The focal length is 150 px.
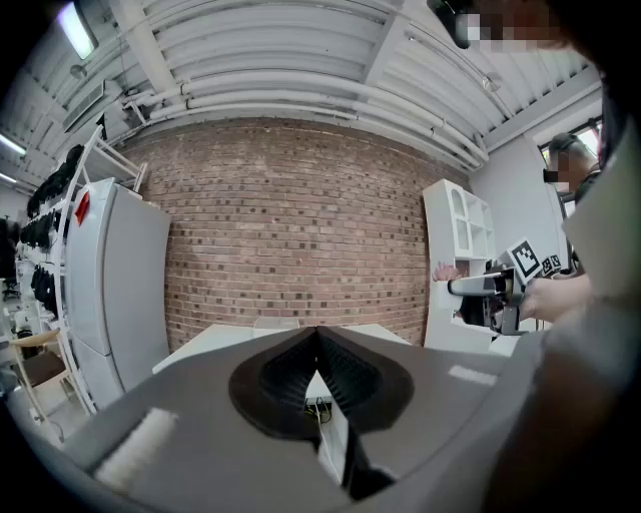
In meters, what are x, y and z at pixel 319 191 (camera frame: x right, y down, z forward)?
(0.018, -0.490, 1.132)

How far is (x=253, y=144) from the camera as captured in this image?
1072 mm

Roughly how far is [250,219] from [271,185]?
0.31 meters

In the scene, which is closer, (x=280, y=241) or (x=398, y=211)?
(x=280, y=241)

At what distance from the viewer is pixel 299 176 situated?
3.659 ft

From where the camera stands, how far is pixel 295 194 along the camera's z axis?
3.588ft

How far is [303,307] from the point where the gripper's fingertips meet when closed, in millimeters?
977

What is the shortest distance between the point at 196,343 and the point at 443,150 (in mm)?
2965

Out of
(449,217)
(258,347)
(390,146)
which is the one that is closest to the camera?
(258,347)

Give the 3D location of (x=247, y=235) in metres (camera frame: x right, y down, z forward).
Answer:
(-0.490, -0.129, 1.002)

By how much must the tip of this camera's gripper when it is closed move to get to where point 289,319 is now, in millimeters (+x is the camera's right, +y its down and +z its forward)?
(-195, 386, 856)

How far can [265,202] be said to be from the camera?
1.05 meters

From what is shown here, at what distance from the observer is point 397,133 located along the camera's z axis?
4.325ft

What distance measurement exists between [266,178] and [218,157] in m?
0.49

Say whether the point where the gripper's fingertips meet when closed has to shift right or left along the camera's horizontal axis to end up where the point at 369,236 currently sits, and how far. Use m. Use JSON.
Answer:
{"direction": "right", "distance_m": 0.404}

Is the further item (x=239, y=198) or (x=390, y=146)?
(x=390, y=146)

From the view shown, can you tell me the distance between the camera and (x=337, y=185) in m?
1.17

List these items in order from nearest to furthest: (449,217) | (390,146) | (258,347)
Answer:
1. (258,347)
2. (449,217)
3. (390,146)

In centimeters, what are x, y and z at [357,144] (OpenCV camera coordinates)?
(38.5, -107.1, 126.2)

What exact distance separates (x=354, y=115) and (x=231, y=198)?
134.7 cm

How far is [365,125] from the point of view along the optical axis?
1.28 metres

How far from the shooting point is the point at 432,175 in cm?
143.1

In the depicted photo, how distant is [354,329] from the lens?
101.7 centimetres

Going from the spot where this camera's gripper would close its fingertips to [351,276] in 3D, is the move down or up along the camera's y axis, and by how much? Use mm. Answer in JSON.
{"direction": "down", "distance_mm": 111}

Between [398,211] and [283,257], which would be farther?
[398,211]

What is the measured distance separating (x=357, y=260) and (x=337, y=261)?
0.16 meters

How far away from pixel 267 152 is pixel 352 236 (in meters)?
0.98
